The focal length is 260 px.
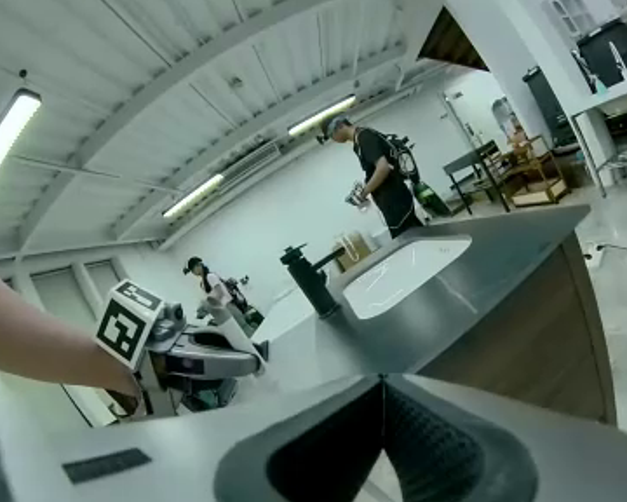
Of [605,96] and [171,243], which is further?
[171,243]

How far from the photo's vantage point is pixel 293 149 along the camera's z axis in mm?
4275

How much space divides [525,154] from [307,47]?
2.812 m

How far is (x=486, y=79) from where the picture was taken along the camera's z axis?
3572 millimetres

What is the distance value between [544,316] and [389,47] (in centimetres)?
434.1

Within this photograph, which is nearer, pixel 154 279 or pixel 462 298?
pixel 462 298

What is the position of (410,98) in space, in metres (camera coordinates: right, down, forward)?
(1.573, -2.715, 3.994)

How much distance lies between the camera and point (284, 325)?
1779 mm

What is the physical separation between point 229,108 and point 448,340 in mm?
3569

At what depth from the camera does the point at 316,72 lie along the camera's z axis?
3.163 metres

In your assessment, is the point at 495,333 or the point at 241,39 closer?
the point at 495,333

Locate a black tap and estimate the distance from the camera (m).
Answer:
(310, 281), 0.634 m

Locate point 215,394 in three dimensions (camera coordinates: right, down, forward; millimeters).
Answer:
(-1044, 1420, 2539)

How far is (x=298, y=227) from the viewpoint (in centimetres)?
441.0

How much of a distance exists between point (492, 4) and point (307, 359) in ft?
12.731

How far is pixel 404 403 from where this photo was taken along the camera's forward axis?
0.082m

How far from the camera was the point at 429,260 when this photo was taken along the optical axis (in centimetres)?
66.5

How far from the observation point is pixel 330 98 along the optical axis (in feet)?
12.348
